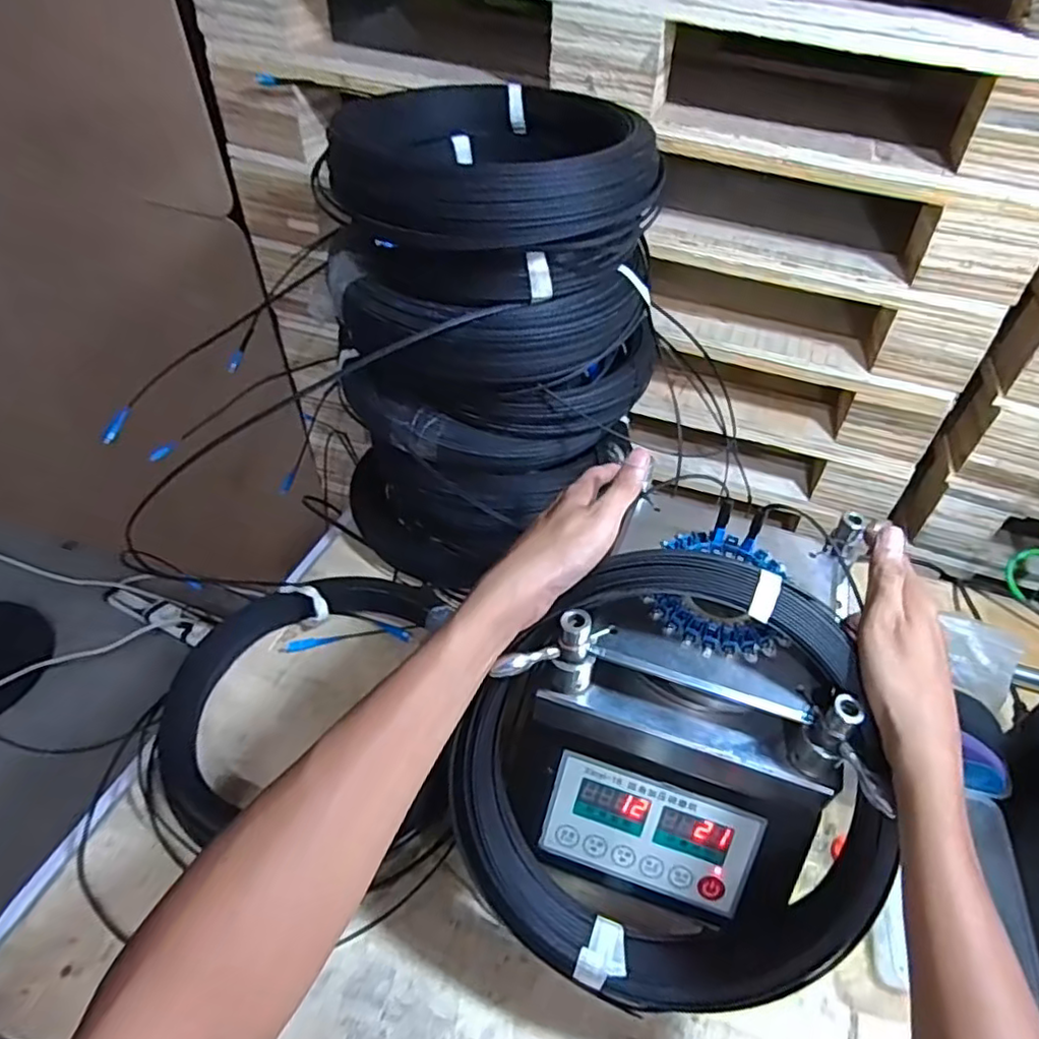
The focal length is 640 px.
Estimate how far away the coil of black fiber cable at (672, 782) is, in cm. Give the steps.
Edges: (666, 549), (666, 1013)
Actual span ≈ 31.3 cm
Span in the image = 1013 - 549 = 464 px
Distance = focal length · actual span / span in the image = 640 · 31.3 / 464 = 43.2 cm
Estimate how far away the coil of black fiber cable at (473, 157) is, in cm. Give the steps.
Edges: (327, 167), (661, 167)
Actual span ≈ 31.8 cm
Span in the image = 661 - 327 = 334 px
Distance = focal length · actual span / span in the image = 640 · 31.8 / 334 = 60.9 cm
